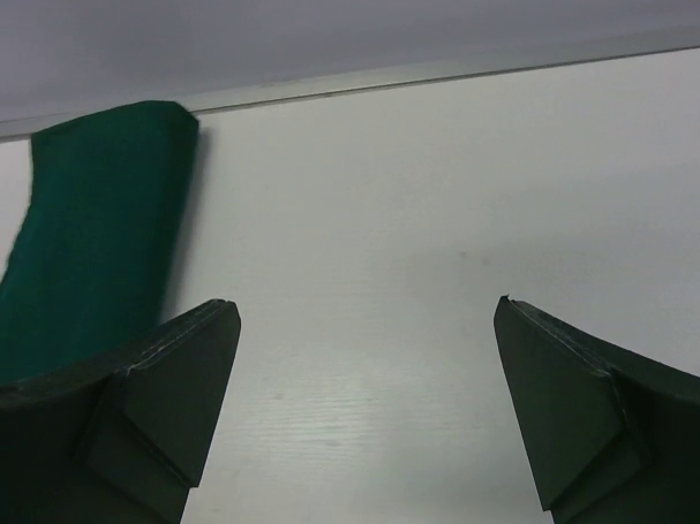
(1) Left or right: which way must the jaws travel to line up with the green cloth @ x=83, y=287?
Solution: left
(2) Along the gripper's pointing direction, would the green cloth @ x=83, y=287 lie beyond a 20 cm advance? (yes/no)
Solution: No.
